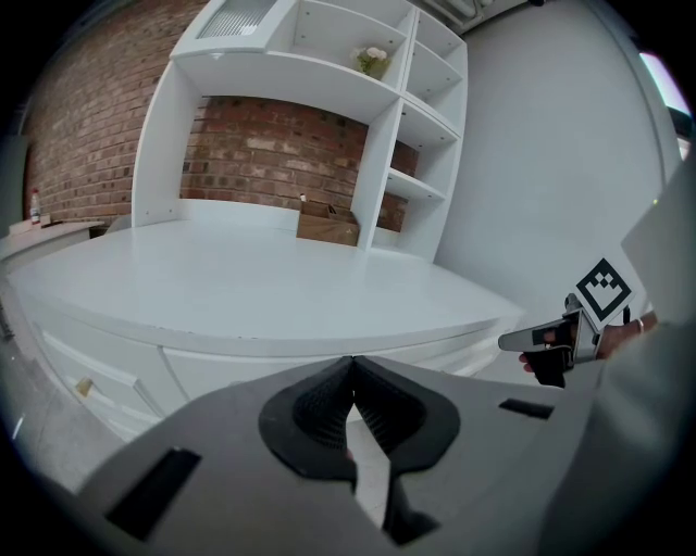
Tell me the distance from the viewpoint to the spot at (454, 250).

~82.1cm

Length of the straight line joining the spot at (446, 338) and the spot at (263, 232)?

~50.1cm

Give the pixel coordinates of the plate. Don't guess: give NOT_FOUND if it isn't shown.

NOT_FOUND

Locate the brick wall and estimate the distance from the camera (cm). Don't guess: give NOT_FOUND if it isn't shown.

(262, 153), 52.2cm

